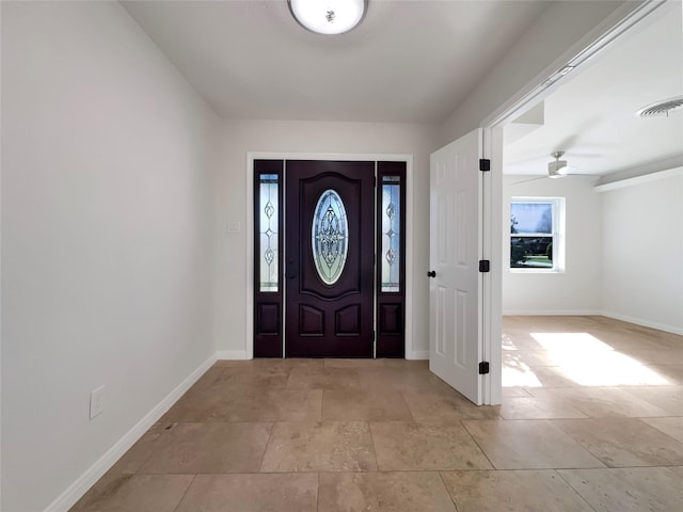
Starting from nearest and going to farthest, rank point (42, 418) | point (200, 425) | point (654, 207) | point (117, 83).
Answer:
point (42, 418), point (117, 83), point (200, 425), point (654, 207)

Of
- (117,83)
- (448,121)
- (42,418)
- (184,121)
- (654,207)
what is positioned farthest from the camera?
(654,207)

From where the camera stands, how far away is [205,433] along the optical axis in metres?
1.72

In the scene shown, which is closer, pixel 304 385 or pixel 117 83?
pixel 117 83

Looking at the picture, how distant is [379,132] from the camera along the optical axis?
2926 millimetres

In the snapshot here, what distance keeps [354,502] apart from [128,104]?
2.38 metres

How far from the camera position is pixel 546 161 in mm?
4129

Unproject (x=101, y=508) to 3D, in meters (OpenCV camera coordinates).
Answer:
(-1.07, 1.12, 1.23)

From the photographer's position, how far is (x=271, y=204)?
2.93m

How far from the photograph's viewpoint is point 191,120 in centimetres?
230

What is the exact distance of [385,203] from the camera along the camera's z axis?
297 centimetres

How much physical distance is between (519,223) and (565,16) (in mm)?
4373

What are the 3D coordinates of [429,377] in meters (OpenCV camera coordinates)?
(0.81, 1.12, 2.54)

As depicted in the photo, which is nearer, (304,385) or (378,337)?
(304,385)

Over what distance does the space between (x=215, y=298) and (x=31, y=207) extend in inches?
72.8

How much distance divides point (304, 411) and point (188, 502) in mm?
836

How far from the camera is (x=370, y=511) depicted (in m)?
1.20

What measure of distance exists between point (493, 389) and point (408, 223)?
1.67 meters

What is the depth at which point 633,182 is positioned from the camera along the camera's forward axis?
4391 millimetres

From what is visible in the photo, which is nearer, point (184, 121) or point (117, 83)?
point (117, 83)

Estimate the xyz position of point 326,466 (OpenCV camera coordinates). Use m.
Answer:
(-0.08, 1.11, 1.45)

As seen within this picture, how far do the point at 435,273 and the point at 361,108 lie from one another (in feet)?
5.60

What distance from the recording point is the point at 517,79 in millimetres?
1767
